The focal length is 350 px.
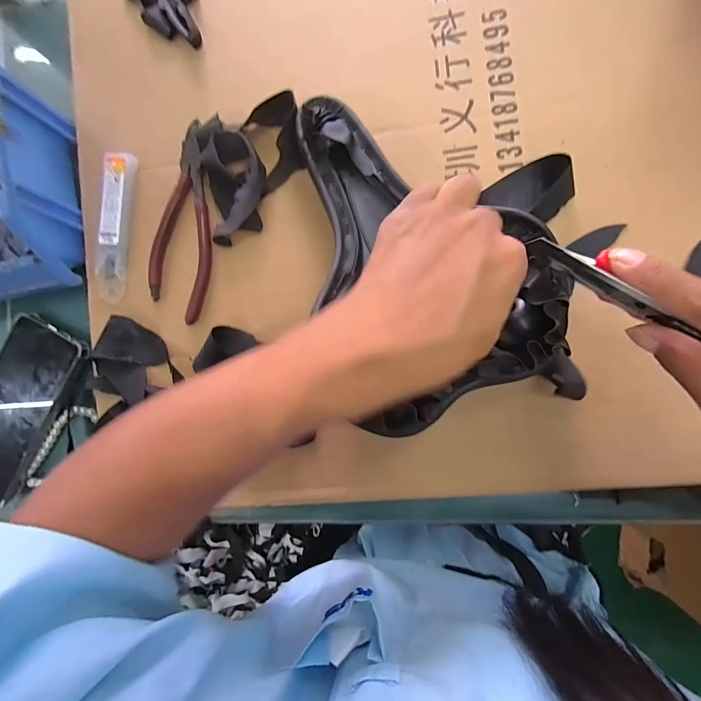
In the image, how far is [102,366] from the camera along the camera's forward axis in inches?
12.04

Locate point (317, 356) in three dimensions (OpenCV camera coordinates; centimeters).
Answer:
(-1.3, 0.3, 14.3)

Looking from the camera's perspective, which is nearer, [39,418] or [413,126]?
[413,126]

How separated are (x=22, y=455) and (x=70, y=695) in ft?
0.906

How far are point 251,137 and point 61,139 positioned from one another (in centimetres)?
17.9

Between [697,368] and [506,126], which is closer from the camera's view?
[697,368]

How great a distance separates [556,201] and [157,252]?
0.323 metres

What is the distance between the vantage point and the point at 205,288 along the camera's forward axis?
30.0 cm

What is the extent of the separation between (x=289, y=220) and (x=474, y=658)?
0.314 meters

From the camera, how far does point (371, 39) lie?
0.293 meters

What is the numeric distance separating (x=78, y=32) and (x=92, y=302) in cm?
25.1

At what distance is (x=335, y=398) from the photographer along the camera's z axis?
0.448 ft

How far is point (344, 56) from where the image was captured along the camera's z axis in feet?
0.970

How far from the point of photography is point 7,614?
11.6cm

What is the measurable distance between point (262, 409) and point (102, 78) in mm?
370

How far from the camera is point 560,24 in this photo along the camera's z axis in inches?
10.68

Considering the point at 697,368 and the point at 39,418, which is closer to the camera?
the point at 697,368

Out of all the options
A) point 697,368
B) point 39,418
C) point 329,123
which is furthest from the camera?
point 39,418

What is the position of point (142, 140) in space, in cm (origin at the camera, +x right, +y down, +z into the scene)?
(-18.3, -18.5, 30.8)

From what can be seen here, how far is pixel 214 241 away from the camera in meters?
0.299

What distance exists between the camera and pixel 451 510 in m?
0.294

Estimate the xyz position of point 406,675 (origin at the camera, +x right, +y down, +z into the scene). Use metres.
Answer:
(0.027, 0.159, 0.171)

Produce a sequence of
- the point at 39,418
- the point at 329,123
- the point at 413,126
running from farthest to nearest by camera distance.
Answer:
1. the point at 39,418
2. the point at 413,126
3. the point at 329,123
